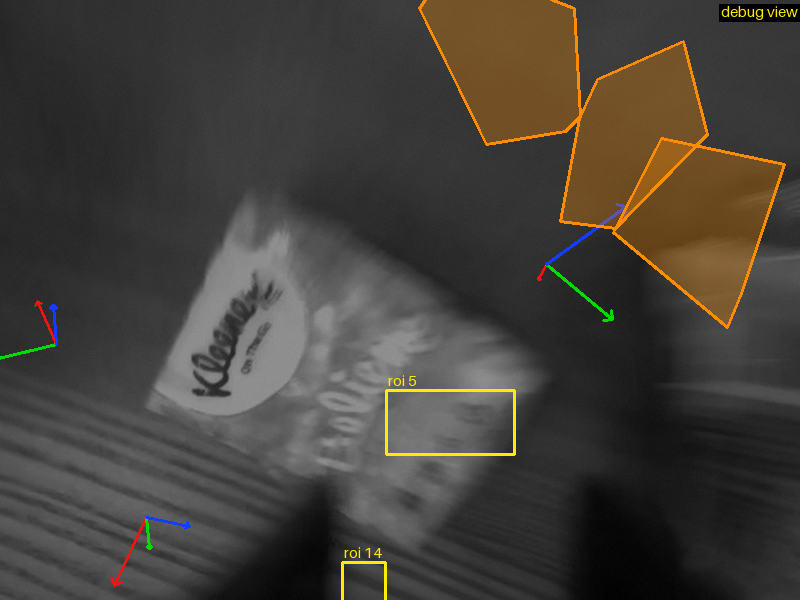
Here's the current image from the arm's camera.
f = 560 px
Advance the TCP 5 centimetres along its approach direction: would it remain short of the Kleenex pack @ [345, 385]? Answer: nope
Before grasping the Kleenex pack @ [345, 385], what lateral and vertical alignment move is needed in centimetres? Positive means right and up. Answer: [-2.6, 0.2]
